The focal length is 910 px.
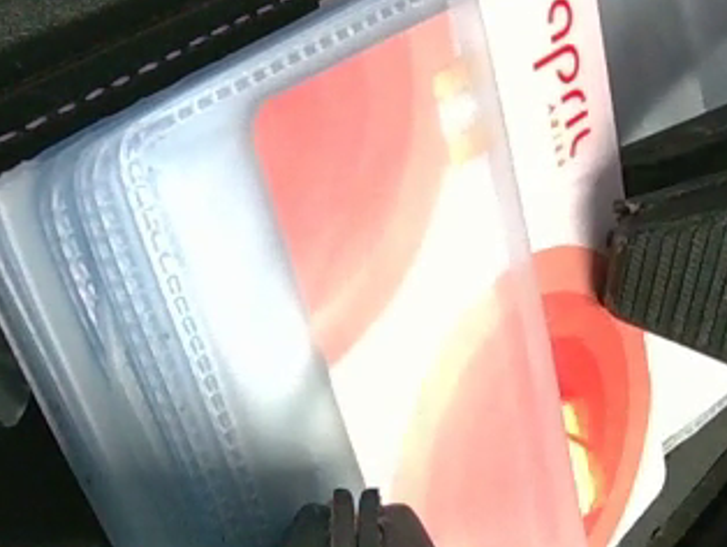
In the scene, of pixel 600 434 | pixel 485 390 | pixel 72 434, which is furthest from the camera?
pixel 600 434

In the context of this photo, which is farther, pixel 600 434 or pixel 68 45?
pixel 600 434

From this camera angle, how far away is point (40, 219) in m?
0.07

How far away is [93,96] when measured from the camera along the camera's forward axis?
0.08 meters

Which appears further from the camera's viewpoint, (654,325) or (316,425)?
(654,325)

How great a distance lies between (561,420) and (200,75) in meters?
0.07

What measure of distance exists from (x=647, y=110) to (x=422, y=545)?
0.07 m

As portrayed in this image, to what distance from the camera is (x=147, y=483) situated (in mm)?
81

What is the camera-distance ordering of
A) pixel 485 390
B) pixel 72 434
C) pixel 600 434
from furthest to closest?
1. pixel 600 434
2. pixel 485 390
3. pixel 72 434

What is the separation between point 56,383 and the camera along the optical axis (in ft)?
0.24

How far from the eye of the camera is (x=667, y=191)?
0.12 m

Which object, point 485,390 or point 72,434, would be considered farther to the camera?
point 485,390

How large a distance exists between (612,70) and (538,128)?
20 mm

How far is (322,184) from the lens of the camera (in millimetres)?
86

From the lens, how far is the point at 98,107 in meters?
0.08

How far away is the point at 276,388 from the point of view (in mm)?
86

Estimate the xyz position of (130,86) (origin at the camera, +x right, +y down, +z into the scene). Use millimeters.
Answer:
(-22, -18, 85)

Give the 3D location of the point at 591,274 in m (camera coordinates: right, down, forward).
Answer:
(0.030, 0.000, 0.121)

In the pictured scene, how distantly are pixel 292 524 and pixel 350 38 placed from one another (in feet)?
0.15

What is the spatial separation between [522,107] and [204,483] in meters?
0.05

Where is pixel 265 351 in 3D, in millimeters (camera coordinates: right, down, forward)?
(-9, 7, 85)

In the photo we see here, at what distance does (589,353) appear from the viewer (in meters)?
0.12

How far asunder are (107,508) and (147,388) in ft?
0.04
